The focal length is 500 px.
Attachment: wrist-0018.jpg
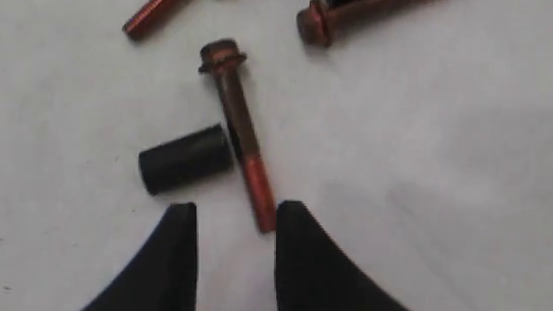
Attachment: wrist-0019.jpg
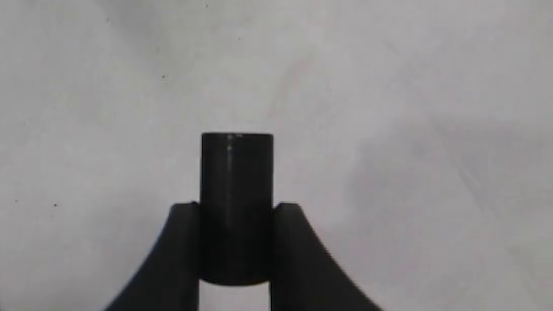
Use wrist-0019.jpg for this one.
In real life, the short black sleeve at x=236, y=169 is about 3.3 centimeters long.
